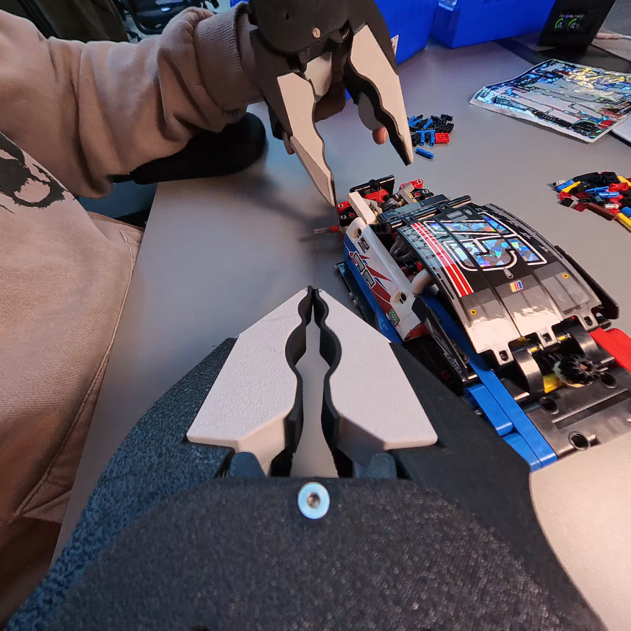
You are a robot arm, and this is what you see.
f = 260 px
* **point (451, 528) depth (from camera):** 5 cm
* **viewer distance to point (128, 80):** 28 cm
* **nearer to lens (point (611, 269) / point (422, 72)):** Point (611, 269)
